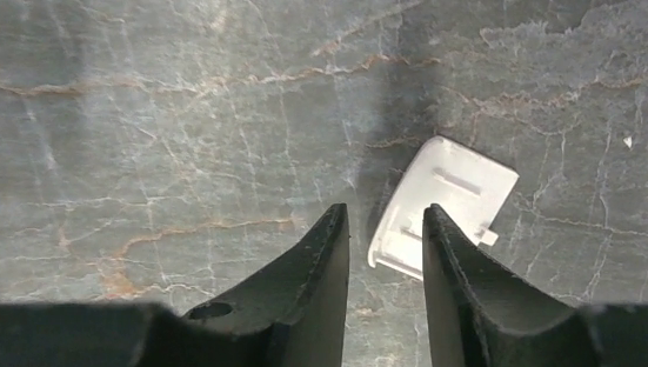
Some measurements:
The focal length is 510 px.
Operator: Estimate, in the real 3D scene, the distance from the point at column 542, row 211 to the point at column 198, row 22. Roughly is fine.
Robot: 13 cm
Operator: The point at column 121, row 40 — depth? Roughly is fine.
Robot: 16 cm
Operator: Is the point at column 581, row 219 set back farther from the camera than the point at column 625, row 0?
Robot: yep
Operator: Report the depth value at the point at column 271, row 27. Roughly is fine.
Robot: 15 cm
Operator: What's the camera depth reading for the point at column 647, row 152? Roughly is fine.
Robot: 15 cm
